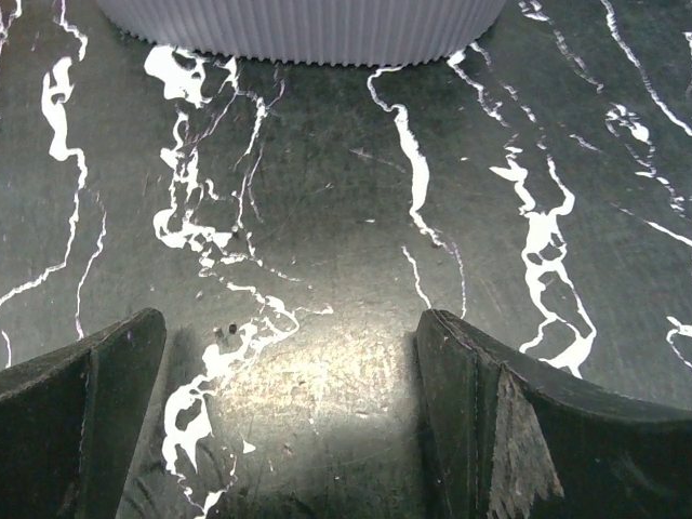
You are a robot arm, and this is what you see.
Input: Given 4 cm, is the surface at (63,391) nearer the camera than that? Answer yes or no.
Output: no
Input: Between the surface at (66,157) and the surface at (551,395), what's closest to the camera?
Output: the surface at (551,395)
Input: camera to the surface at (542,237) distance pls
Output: 18.0 cm
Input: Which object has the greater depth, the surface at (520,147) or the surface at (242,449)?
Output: the surface at (520,147)
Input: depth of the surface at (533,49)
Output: 21.1 cm
